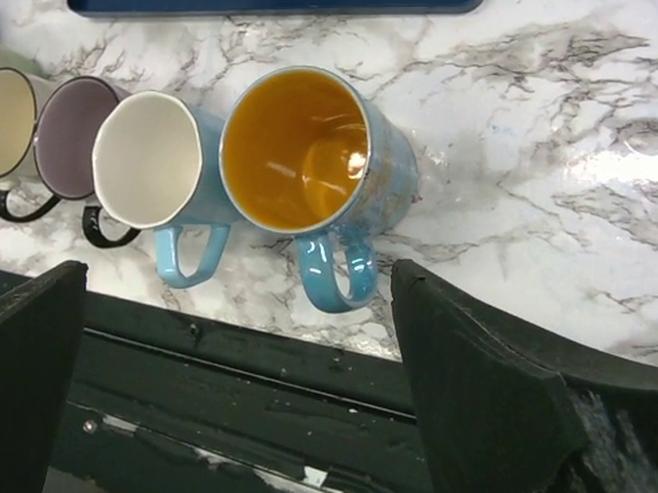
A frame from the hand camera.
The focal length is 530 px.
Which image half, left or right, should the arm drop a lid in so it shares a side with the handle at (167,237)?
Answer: left
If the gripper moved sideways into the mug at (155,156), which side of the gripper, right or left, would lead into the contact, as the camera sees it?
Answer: left
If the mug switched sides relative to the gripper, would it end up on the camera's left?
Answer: no
